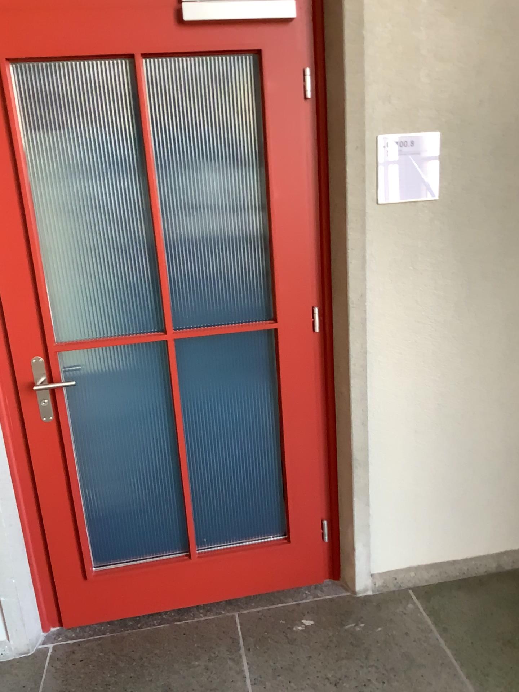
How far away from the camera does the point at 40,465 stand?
6.61 feet

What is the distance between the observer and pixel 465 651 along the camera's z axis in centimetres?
195

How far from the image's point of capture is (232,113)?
185cm

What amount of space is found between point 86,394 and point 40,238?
107cm

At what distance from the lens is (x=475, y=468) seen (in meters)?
2.26

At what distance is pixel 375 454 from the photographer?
2176mm

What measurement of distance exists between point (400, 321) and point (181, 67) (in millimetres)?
1113

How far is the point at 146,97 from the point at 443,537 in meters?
1.98

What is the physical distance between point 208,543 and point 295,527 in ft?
1.12

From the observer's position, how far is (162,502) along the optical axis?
2113mm

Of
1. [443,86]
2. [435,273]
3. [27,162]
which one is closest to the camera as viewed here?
[443,86]

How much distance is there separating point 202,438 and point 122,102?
1645mm

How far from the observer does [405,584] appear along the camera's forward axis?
228 centimetres

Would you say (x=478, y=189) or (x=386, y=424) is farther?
(x=386, y=424)

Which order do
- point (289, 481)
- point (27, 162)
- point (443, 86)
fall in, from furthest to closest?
point (27, 162) > point (289, 481) > point (443, 86)

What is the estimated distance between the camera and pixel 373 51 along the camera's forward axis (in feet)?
5.94

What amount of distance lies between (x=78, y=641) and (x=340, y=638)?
97 cm

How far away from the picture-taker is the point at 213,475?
6.97 feet

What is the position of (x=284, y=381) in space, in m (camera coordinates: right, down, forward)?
(0.09, 0.16, 2.09)

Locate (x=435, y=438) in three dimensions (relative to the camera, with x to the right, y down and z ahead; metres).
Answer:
(0.68, 0.38, 2.19)

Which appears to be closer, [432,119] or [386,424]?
[432,119]

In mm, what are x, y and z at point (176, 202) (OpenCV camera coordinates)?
(-274, -451, 1907)
